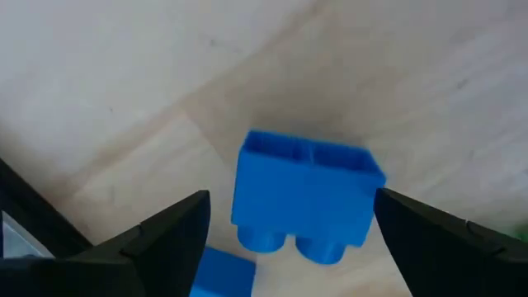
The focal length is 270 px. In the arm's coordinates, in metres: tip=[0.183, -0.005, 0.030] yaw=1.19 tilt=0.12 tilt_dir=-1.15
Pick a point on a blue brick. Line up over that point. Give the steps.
Blue brick: pixel (305, 194)
Where the gripper would land: (290, 192)
Offset right in the picture ≈ 0.007 m
Offset up in the picture ≈ -0.001 m
Picture right, in the arm's axes = (cos(yaw), sin(yaw)) = (cos(1.19), sin(1.19)) = (0.372, 0.928)
Picture up, in the arm's axes = (-sin(yaw), cos(yaw)) = (-0.928, 0.372)
Move = offset right × picture right + offset up × picture up = 0.007 × (0.372, 0.928) + (-0.001) × (-0.928, 0.372) = (0.004, 0.006) m
Goal = tip + move = (0.183, -0.005) + (0.004, 0.006) = (0.187, 0.001) m
Length of the move = √(0.004² + 0.006²) = 0.007 m
Lined up before moving (within 0.02 m)? 0.007 < 0.02, so yes
